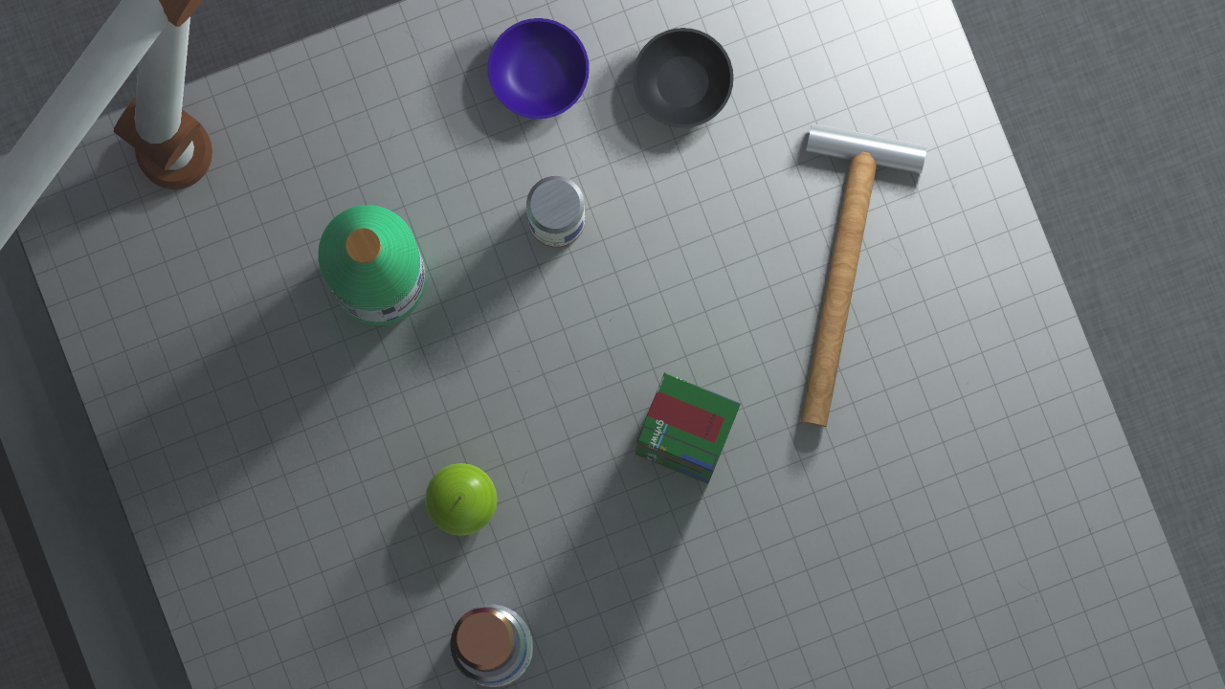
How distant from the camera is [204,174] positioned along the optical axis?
4.636 metres

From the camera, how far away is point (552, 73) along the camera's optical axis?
182.93 inches

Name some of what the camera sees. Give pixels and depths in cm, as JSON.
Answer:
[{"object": "bottle", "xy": [372, 264], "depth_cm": 435.0}, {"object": "bowl", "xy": [682, 77], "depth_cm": 464.6}]

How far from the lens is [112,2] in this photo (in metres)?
5.542

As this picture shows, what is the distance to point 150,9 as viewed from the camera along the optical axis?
157.36 inches

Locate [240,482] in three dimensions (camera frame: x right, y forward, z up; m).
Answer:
(-0.347, 4.619, -0.129)

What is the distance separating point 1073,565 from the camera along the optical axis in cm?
461.4

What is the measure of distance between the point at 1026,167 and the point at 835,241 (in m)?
0.947

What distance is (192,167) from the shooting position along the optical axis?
460.8 centimetres

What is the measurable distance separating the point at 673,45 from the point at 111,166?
1.768 ft

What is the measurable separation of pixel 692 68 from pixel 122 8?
79.8cm

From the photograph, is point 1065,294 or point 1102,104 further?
point 1102,104

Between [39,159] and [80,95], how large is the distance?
0.202ft

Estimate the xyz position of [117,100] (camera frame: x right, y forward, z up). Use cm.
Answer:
(-55.4, 553.3, 27.2)

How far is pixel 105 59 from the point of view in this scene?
3997 mm

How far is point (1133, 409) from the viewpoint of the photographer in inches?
216.77

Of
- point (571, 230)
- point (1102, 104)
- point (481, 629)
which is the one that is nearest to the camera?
point (481, 629)

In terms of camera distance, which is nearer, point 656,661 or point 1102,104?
point 656,661
